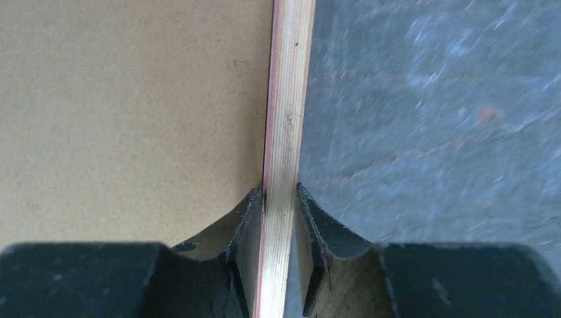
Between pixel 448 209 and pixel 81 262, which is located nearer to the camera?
pixel 81 262

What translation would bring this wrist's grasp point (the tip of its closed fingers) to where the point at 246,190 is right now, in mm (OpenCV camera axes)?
(-16, 0, 8)

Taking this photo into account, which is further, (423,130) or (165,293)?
(423,130)

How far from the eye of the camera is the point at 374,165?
0.580ft

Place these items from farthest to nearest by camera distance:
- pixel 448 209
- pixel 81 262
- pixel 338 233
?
pixel 448 209
pixel 338 233
pixel 81 262

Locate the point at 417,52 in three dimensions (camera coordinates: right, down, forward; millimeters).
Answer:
(77, -60, 158)

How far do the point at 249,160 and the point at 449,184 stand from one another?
0.142 m

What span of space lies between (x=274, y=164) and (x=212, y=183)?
3.4 centimetres

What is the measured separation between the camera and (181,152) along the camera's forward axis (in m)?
0.143

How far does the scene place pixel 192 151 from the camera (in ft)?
0.472

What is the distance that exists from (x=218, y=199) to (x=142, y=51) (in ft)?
0.262

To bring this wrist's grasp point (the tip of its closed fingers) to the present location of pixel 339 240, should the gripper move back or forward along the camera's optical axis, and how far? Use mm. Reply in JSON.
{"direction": "back", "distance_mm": 72}

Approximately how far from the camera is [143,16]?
120mm

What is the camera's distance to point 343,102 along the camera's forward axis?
15.8 cm

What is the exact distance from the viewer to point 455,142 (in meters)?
0.186

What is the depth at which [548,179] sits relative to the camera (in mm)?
219

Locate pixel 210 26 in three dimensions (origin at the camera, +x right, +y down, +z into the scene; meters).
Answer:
(-0.031, -0.060, 0.127)

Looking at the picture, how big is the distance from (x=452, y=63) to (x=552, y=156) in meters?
0.124

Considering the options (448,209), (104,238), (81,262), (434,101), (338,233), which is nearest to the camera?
(81,262)

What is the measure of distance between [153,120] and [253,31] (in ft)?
0.204

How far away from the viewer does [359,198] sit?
0.598ft

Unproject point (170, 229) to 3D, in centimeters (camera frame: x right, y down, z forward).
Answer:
(-5.9, 3.8, 15.5)

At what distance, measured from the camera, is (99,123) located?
0.130 metres

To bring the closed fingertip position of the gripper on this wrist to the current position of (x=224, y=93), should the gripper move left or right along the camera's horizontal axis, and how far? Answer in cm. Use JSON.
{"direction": "left", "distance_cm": 2.5}

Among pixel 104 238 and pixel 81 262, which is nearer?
pixel 81 262

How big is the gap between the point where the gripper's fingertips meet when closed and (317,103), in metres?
0.052

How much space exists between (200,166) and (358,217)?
0.107 m
